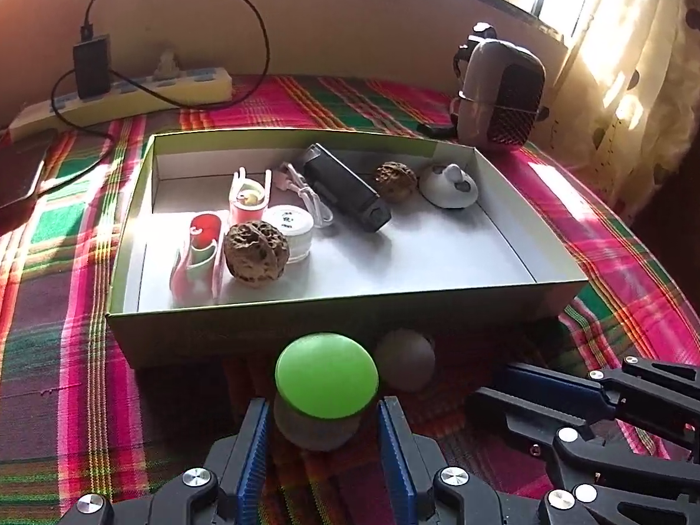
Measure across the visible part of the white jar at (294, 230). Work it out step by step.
Actual size ≈ 3.1 cm
Endpoints: (280, 204), (308, 255)
Apparent size = sqrt((308 - 280)^2 + (255 - 204)^2) = 58 px
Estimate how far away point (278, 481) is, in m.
0.12
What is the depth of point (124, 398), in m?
0.13
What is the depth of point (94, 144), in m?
0.26
